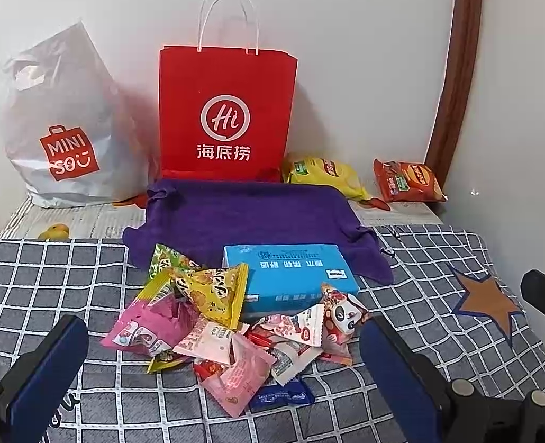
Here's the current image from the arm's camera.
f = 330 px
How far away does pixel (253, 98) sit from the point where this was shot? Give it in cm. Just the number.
52.5
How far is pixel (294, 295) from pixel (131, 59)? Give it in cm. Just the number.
53.0
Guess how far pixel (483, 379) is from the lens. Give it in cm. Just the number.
32.2
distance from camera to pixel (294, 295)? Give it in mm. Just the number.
361
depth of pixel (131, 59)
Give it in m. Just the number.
0.538
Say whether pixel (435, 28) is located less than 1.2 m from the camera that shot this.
Yes
